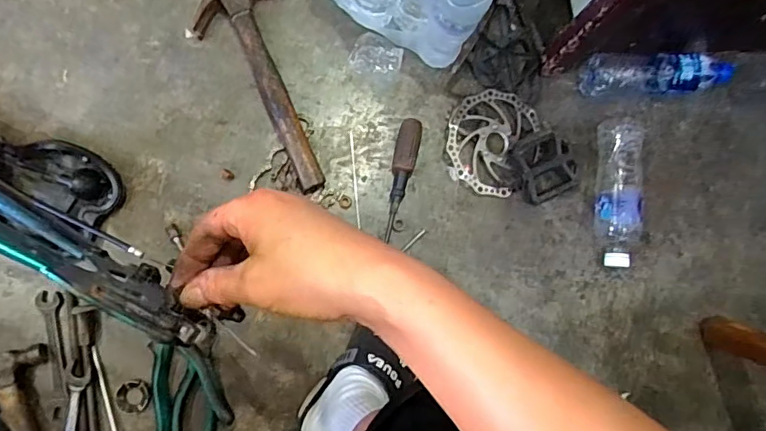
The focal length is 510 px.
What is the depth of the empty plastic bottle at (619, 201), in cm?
74.2
